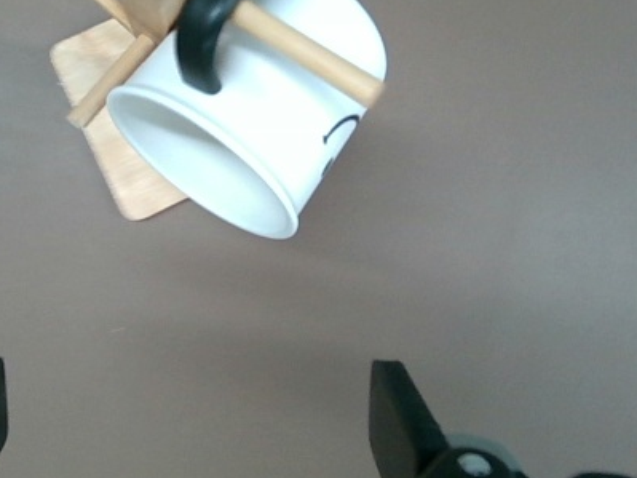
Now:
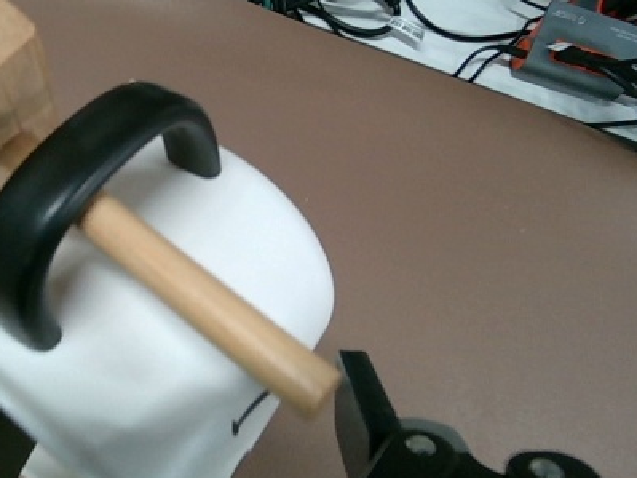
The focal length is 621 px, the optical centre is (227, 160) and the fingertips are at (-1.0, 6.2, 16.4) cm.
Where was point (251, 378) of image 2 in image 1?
[339, 95]
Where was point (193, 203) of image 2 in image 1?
[290, 3]
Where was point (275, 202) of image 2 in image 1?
out of view
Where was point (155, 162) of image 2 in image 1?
out of view
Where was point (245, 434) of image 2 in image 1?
[331, 145]
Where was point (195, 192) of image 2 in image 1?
out of view
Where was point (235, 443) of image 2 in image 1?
[325, 149]
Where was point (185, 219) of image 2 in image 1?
[285, 14]
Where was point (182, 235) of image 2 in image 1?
[285, 24]
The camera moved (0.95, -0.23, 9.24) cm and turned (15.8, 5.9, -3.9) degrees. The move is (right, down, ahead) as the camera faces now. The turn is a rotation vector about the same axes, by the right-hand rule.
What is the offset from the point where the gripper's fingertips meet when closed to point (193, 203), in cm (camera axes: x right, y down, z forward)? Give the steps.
In image 1: (290, 3)
Lens distortion: small
Corrected for the turn = (290, 3) rotated by (-15.8, -5.9, 3.9) degrees = (229, 180)
Shift in x = 229 − 193 = 36 px
Pixels from centre = 229 − 227 = 2 px
Depth = (focal length × move right − pixels from centre × move ahead) ÷ shift = (621 × 0.95 − 2 × 9.24) ÷ 36 = (589.95 − 18.48) ÷ 36 = 571.47 ÷ 36 = 15.9 cm
Right of the camera = (x − centre x) × depth ÷ focal length = (193 − 227) × 15.9 ÷ 621 = -0.9 cm
Down from the camera = (y − centre y) × depth ÷ focal length = (203 − 160) × 15.9 ÷ 621 = 1.1 cm
Offset = (right, down, depth) − fingertips = (-0.9, 1.1, 15.9) − (-1.0, 6.2, 16.4) = (0.1, -5.1, -0.5) cm
Between the fingers? no
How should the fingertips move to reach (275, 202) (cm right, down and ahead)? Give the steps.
In image 1: out of view, so can't triangulate
Depth ≈ 16.5 cm
Right of the camera = (x − centre x) × depth ÷ focal length = (275 − 227) × 16.5 ÷ 621 = 1.3 cm
Down from the camera = (y − centre y) × depth ÷ focal length = (202 − 160) × 16.5 ÷ 621 = 1.1 cm
Offset = (right, down, depth) − fingertips = (1.3, 1.1, 16.5) − (-1.0, 6.2, 16.4) = (2.3, -5.1, 0.1) cm
Between the fingers? no
